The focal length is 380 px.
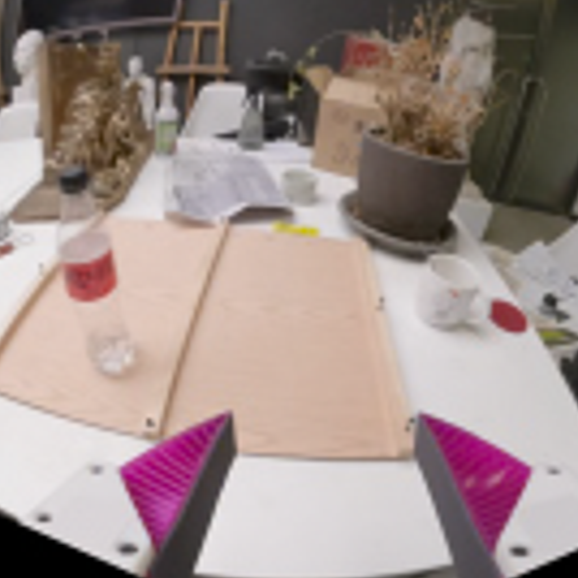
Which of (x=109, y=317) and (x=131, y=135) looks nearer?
(x=109, y=317)

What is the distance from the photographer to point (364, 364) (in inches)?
18.91

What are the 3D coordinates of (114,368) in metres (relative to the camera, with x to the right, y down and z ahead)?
(-0.208, 0.094, 0.405)

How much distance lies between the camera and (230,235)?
2.310 ft

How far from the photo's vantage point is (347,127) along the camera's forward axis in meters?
0.942

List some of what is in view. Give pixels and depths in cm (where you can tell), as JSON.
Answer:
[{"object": "tan mat", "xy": [256, 338], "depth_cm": 50.0}, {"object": "white cup", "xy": [455, 295], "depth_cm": 50.3}, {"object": "small clear cup", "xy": [114, 347]}, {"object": "white table", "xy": [321, 511], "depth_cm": 32.1}]

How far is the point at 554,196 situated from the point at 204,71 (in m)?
3.562

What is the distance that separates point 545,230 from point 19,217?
3.762 metres

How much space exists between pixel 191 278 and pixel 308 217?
1.048ft

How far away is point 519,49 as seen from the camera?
227.6 centimetres

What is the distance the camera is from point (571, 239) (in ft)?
3.944

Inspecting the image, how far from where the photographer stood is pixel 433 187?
636 millimetres

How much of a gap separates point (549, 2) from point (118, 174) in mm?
3631

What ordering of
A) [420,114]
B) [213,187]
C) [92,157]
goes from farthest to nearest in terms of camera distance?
[213,187] > [92,157] > [420,114]

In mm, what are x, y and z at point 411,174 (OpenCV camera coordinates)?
(216, -205, 626)

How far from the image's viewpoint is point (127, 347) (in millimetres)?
412

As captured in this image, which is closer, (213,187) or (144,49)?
(213,187)

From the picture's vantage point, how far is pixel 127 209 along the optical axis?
75.6cm
